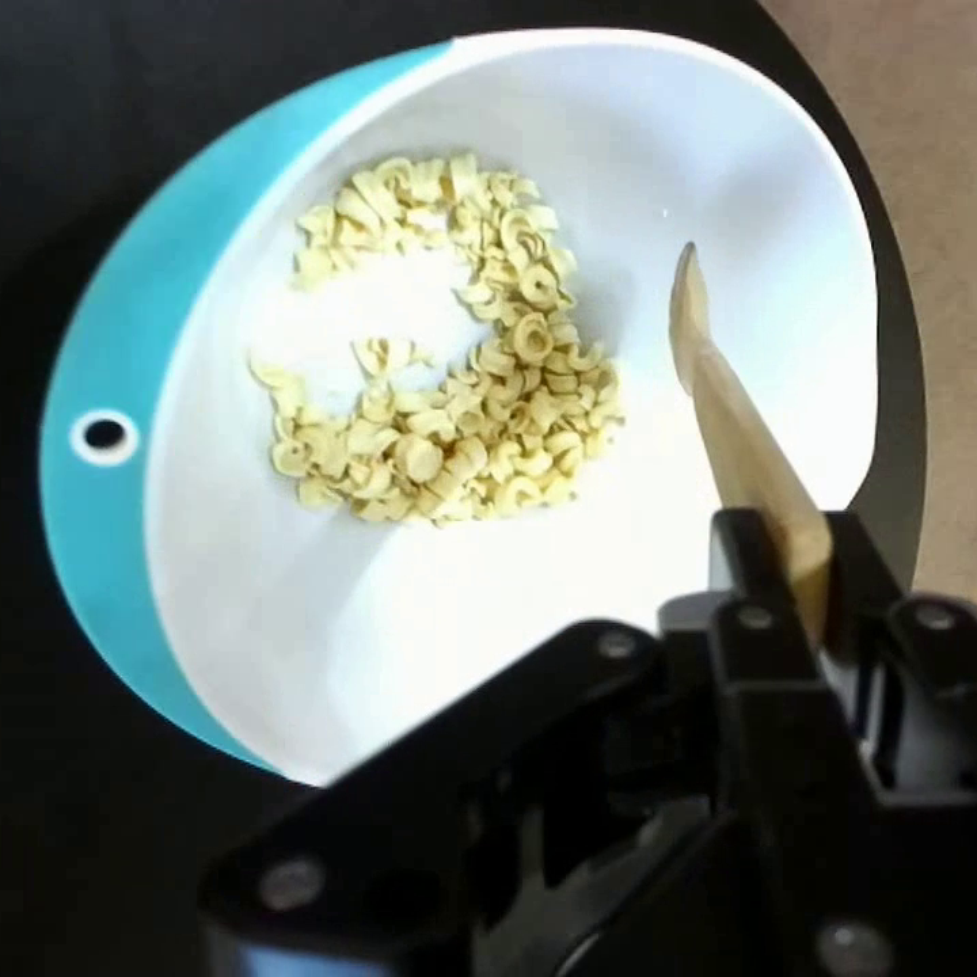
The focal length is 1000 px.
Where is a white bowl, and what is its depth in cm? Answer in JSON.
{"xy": [299, 626], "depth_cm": 38.9}
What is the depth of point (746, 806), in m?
0.088
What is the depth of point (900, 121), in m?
1.574
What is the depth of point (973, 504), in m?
2.090
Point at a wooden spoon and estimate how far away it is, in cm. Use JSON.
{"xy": [756, 479], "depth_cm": 17.2}
